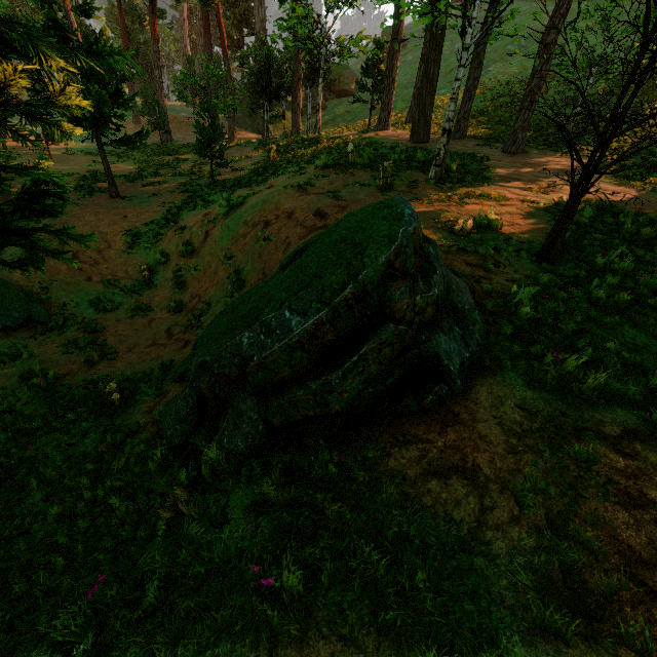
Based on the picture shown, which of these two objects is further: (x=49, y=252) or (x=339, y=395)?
(x=49, y=252)

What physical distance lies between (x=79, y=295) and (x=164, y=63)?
74.6 metres

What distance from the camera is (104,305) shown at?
426 inches

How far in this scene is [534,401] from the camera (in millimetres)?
3783

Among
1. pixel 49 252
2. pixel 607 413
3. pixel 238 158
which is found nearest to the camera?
pixel 607 413

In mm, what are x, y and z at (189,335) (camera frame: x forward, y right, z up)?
(9508, -4026, -193)

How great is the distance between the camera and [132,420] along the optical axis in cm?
695

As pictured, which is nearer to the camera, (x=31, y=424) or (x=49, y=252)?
(x=49, y=252)

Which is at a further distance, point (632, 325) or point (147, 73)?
point (147, 73)

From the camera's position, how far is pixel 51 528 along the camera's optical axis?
16.0 ft

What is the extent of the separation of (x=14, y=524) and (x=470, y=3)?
14.2 metres

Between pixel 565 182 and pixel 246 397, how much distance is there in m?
13.1

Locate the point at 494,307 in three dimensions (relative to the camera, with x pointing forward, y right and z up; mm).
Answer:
(5172, 2610, 331)

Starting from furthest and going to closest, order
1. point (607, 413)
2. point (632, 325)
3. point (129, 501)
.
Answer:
point (632, 325), point (129, 501), point (607, 413)

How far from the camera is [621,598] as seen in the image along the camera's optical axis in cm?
245

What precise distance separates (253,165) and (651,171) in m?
17.9

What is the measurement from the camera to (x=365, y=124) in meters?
31.5

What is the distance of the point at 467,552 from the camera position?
280 centimetres

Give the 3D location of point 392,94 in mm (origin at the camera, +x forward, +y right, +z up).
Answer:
(21625, 4224, 15374)

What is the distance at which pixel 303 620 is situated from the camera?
2676 mm

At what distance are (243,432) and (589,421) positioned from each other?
12.5 ft

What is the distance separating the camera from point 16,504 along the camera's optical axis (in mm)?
5566

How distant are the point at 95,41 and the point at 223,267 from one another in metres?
12.8
